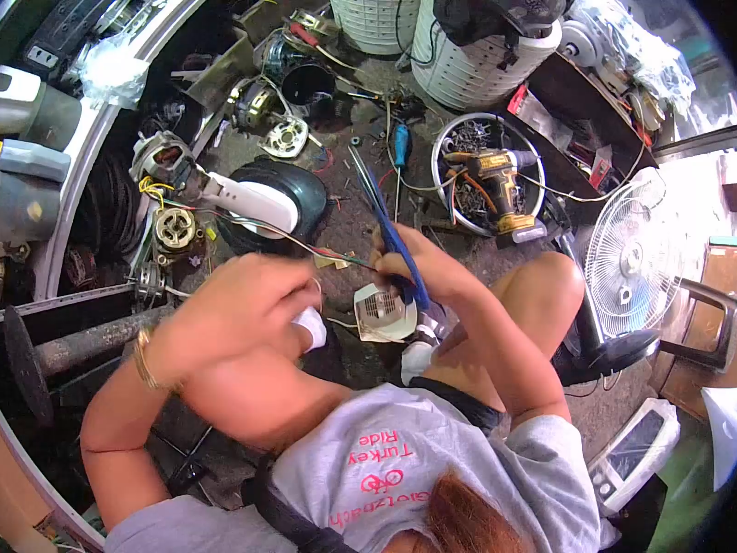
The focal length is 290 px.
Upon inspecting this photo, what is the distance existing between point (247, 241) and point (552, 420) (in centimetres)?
70.7

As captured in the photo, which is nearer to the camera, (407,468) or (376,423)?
(407,468)

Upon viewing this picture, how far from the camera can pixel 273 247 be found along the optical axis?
650 mm

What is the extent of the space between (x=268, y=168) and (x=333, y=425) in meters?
0.64

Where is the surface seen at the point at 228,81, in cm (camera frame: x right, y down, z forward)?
(-35.0, -51.7, 54.8)

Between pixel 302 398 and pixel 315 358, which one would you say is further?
pixel 315 358

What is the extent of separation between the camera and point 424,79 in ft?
1.83

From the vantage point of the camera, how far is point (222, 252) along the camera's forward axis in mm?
721

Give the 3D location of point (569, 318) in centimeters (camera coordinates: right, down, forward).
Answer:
(33.7, 6.9, 38.5)

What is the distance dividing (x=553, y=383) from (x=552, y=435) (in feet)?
0.36

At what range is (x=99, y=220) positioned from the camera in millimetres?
452

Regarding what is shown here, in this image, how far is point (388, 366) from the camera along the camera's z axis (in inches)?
28.37

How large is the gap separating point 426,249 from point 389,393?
202mm

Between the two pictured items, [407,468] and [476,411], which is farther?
[476,411]

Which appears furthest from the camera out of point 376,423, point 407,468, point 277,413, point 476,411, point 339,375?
point 339,375

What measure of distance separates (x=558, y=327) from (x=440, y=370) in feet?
0.73

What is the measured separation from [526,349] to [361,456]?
0.732 feet

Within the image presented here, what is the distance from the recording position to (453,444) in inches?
8.97

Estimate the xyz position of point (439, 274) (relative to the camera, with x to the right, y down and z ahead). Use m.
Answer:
(0.074, -0.003, 0.290)

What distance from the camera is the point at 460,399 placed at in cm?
44.1

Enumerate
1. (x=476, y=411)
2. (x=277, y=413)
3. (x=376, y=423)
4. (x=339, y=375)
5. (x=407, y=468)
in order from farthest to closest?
(x=339, y=375), (x=476, y=411), (x=277, y=413), (x=376, y=423), (x=407, y=468)

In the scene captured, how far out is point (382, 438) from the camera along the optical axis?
24.5 cm

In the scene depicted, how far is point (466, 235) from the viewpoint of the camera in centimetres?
69.6
